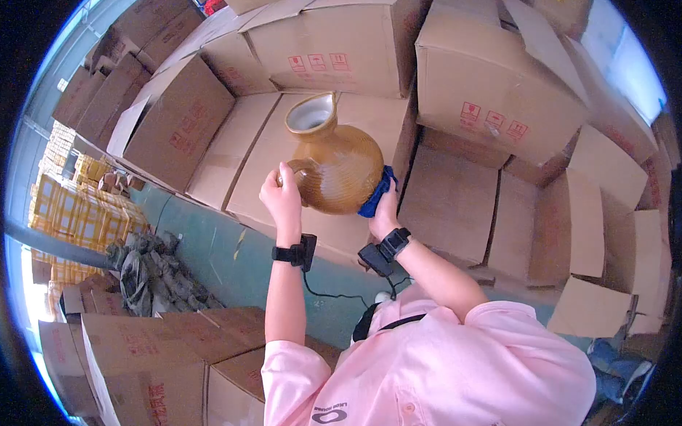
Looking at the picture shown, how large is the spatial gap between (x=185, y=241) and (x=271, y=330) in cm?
234.5

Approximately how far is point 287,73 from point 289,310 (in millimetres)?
709

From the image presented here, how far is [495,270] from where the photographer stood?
77.1 cm

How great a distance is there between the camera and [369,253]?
1.332 ft

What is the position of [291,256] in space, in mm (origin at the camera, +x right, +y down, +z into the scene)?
(-80, 69, 349)

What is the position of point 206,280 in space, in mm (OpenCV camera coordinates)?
(-1244, 608, 1723)

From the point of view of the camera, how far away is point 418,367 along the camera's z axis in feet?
0.68

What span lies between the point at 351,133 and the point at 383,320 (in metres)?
0.39

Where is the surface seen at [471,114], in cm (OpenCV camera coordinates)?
(35.3, -27.2, 49.1)

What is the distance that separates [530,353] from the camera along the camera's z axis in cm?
13.4

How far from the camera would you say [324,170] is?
1.314 ft

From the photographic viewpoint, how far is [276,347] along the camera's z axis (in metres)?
0.30

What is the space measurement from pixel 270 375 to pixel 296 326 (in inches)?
4.03

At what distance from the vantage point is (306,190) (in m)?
0.42

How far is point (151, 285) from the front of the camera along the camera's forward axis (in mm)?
1275

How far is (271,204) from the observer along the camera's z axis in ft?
1.16
